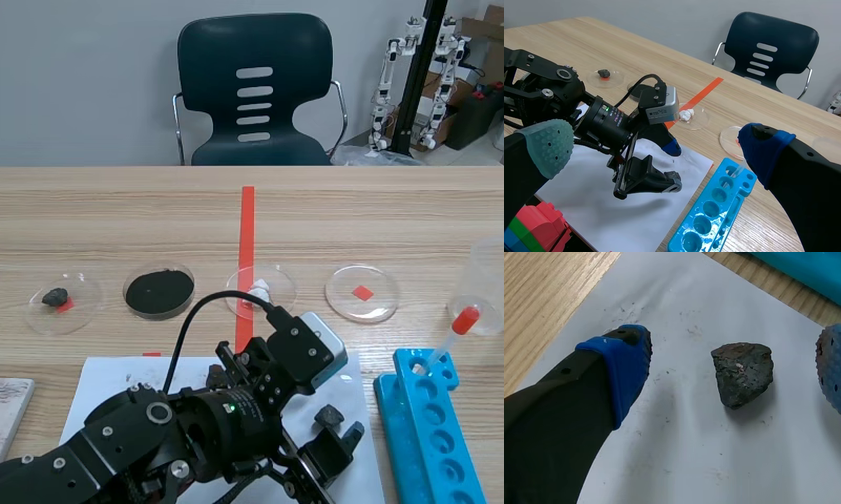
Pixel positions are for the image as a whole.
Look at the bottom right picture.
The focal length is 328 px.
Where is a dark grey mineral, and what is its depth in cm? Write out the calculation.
Pixel: (741, 373)
Opposite edges: (739, 342), (751, 402)
Span in pixels = √((751 - 739)² + (402 - 342)²) = 61 px
Physical span ≈ 2.3 cm
Distance = focal length × physical span / span in pixels = 328 × 2.3 / 61 = 12.4 cm
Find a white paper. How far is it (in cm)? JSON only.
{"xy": [686, 466], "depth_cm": 12.3}
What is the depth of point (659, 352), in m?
0.14
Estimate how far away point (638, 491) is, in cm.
12.0
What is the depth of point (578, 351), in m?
0.09
